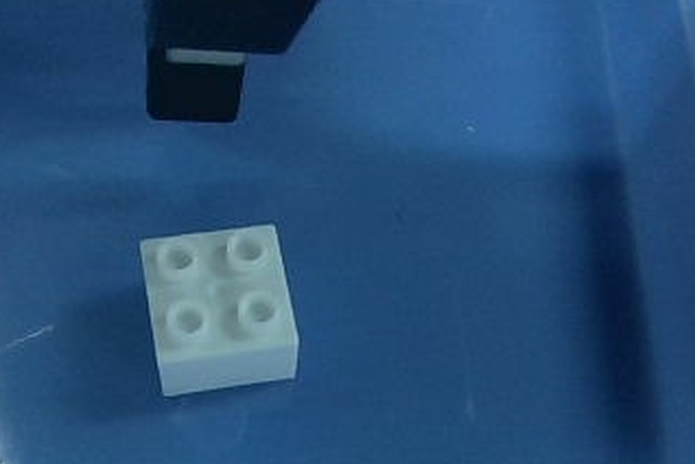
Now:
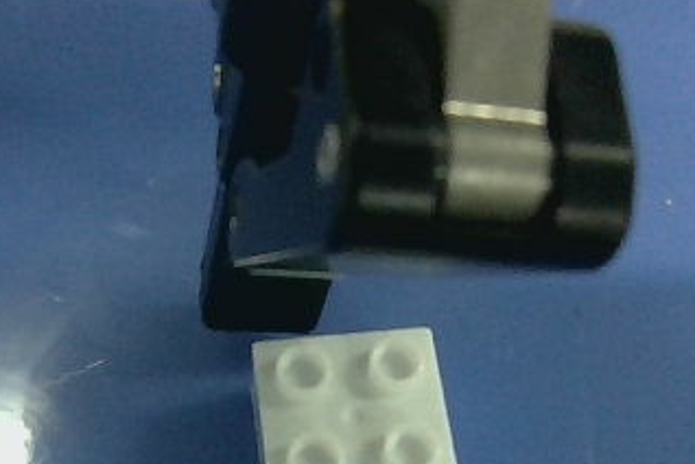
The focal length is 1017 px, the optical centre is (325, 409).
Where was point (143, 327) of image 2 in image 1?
[60, 245]
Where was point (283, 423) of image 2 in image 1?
[163, 297]
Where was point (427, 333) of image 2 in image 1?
[271, 228]
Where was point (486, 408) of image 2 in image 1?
[329, 290]
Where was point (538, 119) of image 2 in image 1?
moved
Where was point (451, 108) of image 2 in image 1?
moved
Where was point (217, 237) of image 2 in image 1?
moved
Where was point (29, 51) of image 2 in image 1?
out of view
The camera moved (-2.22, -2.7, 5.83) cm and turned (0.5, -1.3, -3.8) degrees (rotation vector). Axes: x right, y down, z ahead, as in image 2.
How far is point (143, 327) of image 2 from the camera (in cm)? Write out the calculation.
Match in image 1: (60, 245)
Lens distortion: small
With the camera's turn undone = (60, 245) rotated by (-0.5, 1.3, 3.8) degrees = (96, 239)
Shift in y = 239 - 327 = -88 px
Pixels from centre = 239 - 409 = -170 px
Depth = (focal length * move down - pixels from centre * move ahead) / shift = (1017 * (-2.7) - (-170) * 5.83) / (-88) = (-2745.9 - (-991.1)) / (-88) = -1754.8 / (-88) = 19.9 cm
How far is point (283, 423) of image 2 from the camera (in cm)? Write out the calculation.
Match in image 1: (163, 297)
Lens distortion: small
With the camera's turn undone = (163, 297) rotated by (-0.5, 1.3, 3.8) degrees = (194, 297)
Shift in y = 297 - 423 = -126 px
Pixels from centre = 297 - 409 = -112 px
Depth = (focal length * move down - pixels from centre * move ahead) / shift = (1017 * (-2.7) - (-112) * 5.83) / (-126) = (-2745.9 - (-652.96)) / (-126) = -2092.94 / (-126) = 16.6 cm
